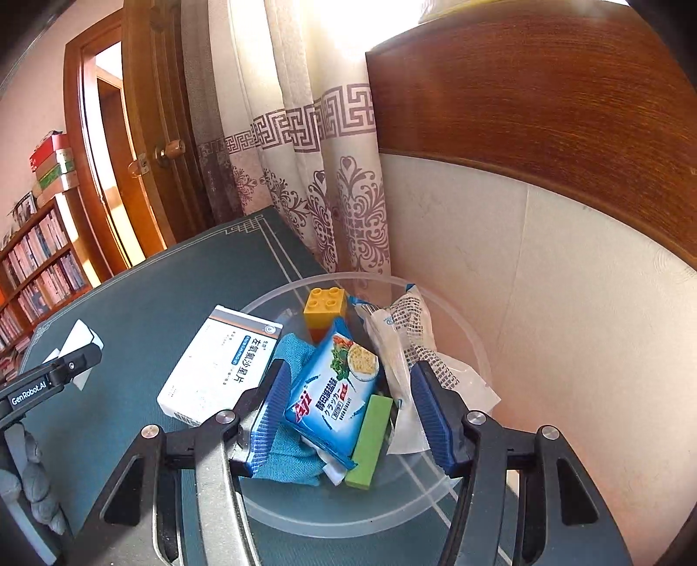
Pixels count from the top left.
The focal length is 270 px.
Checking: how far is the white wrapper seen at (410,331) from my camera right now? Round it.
19 centimetres
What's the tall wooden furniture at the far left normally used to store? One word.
Books
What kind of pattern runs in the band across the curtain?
Purple-brown Greek key pattern
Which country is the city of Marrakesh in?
Marrakesh is in Morocco.
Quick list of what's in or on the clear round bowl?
White box, blue cloth, yellow block, blue snack packet, green block, crumpled white packet
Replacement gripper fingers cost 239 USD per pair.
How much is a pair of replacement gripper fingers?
A pair costs 239 USD.
